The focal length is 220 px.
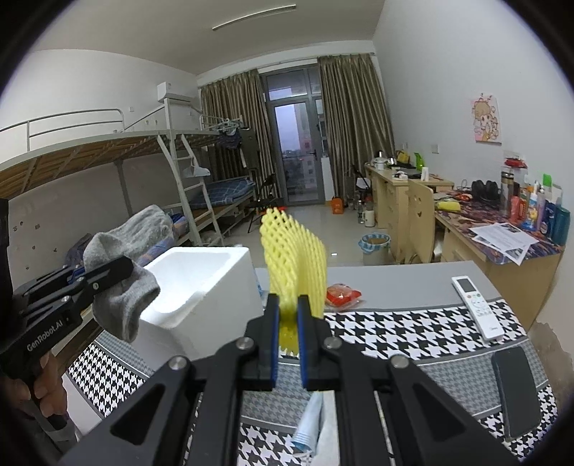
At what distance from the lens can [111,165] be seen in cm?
180.9

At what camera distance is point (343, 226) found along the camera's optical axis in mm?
2741

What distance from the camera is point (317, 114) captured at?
3.237m

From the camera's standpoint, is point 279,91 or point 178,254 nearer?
point 178,254

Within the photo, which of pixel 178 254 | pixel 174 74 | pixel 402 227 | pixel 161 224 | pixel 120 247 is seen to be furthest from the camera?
pixel 174 74

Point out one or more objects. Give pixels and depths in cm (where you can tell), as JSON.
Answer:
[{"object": "foam box", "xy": [212, 283], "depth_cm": 23.7}, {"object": "bench", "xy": [394, 280], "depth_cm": 43.3}, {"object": "yellow foam net sleeve", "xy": [294, 261]}, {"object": "grey sock", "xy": [128, 300], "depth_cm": 12.0}]

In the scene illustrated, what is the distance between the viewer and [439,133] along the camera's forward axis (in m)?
1.425

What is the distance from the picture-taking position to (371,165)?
8.950 feet

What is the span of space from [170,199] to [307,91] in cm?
282.9

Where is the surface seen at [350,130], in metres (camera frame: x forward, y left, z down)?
(3.092, -1.007, -1.822)

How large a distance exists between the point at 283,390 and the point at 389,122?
12.294 feet

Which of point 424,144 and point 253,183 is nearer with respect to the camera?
point 424,144

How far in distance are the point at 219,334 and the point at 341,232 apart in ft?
8.111

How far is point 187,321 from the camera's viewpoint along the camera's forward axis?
0.186 m

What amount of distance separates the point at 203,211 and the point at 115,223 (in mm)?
1115

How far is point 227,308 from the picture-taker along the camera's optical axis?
255mm

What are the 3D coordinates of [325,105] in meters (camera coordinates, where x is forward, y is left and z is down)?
(3.009, -0.609, -2.241)

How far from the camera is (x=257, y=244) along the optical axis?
2.605m
